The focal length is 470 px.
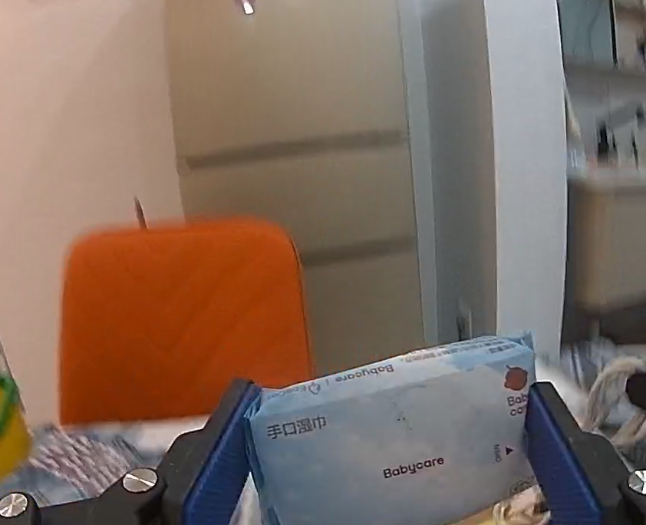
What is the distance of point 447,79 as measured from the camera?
4.391 feet

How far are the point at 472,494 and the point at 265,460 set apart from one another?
5.1 cm

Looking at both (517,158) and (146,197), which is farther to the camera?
(146,197)

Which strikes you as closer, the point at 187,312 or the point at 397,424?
the point at 397,424

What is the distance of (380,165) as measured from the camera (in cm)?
103.2

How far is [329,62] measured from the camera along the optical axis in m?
0.960

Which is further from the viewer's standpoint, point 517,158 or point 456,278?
point 456,278

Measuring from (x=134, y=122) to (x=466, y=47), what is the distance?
1037 millimetres

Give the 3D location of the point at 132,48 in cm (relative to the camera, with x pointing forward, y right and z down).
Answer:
(132.4, -63.4, -67.8)

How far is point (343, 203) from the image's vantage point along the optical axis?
104.0 centimetres

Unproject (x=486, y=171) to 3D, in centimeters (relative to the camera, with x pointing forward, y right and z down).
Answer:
(120.9, 43.8, -24.9)

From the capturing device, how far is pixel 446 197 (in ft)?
4.940

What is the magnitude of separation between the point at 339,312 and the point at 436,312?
2.416 feet

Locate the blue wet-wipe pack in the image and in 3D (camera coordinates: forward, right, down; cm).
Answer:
[390, 455], at (10.2, 1.5, 4.5)

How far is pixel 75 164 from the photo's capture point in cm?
138.7

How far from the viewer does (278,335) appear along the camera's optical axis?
479 millimetres

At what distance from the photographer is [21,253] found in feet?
4.679

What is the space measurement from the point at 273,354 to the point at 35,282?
1388 mm
